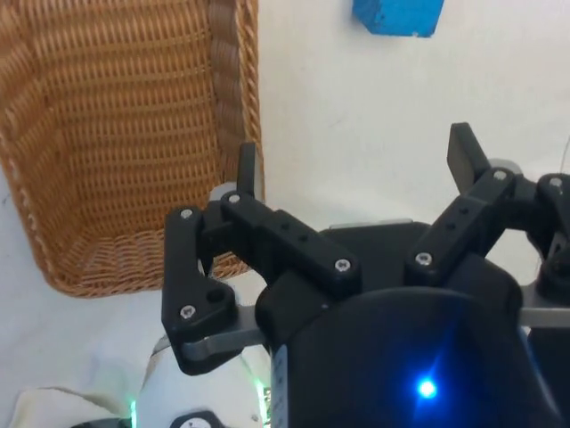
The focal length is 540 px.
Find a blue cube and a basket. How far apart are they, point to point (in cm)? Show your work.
Blue cube: pixel (385, 17), depth ≈ 38.7 cm
Basket: pixel (129, 104), depth ≈ 42.6 cm
Offset across the image ≈ 20.0 cm
Depth offset = 42.6 − 38.7 = 3.9 cm
Straight-line distance = √(offset across the image² + depth offset²) = √(20.0² + 3.9²) = 20.4 cm
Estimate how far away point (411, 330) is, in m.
0.11
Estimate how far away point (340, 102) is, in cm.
48.2
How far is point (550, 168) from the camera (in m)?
0.58
